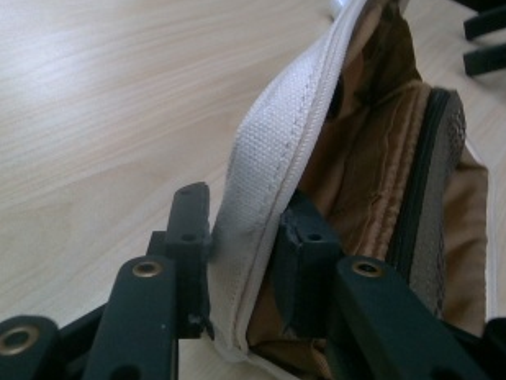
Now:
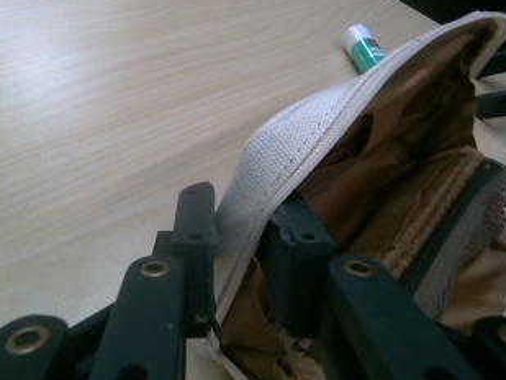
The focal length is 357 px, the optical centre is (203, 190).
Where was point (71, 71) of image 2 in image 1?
[62, 45]
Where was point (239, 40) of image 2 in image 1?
[226, 13]
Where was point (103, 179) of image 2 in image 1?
[92, 136]
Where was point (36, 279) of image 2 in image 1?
[29, 220]
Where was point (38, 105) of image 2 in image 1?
[31, 75]
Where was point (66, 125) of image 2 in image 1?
[57, 91]
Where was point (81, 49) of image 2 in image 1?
[71, 26]
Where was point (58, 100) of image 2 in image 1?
[49, 70]
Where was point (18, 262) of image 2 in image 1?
[13, 206]
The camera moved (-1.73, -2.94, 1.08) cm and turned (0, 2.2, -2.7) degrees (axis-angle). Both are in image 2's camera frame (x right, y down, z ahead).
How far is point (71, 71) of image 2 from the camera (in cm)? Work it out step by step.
Same point in image 1: (62, 45)
Lens distortion: small
Corrected for the turn = (62, 45) rotated by (0, -2.2, 2.7) degrees = (53, 36)
Parallax in y = 36 - 71 = -35 px
Pixels from centre = 36 - 190 = -154 px
Depth = (focal length * move down - pixels from centre * move ahead) / parallax = (357 * (-2.94) - (-154) * 1.08) / (-35) = (-1049.58 - (-166.32)) / (-35) = -883.26 / (-35) = 25.2 cm
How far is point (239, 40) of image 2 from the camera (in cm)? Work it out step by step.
Same point in image 1: (226, 13)
Lens distortion: small
Corrected for the turn = (226, 13) rotated by (0, -2.2, 2.7) degrees = (221, 14)
Parallax in y = 14 - 40 = -26 px
Pixels from centre = 14 - 190 = -176 px
Depth = (focal length * move down - pixels from centre * move ahead) / parallax = (357 * (-2.94) - (-176) * 1.08) / (-26) = (-1049.58 - (-190.08)) / (-26) = -859.5 / (-26) = 33.1 cm
